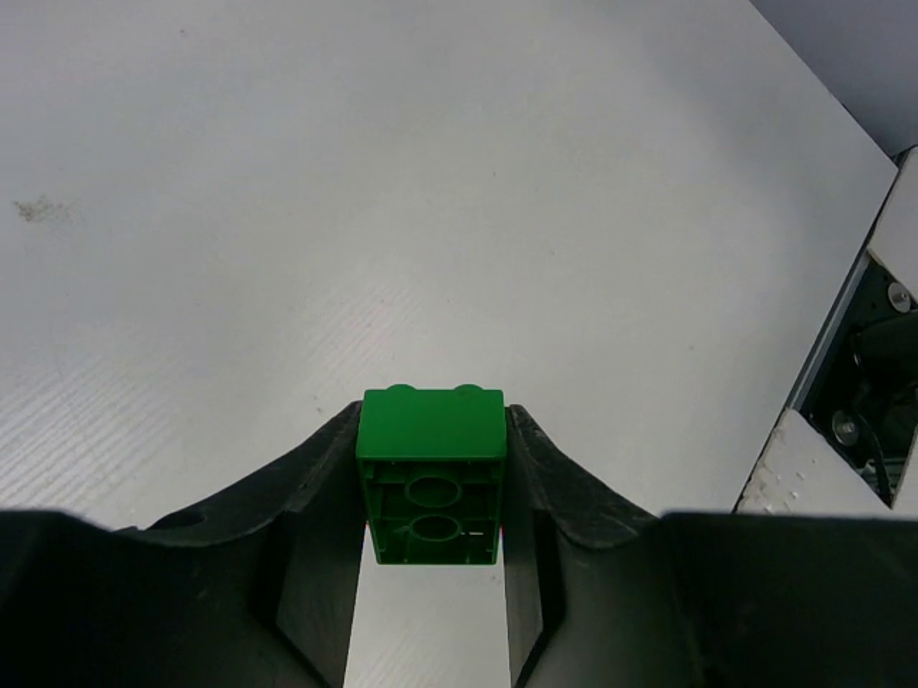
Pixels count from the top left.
How wide is the green brick at (432, 445) from the gripper's point of view?
=> Approximately 1.2 in
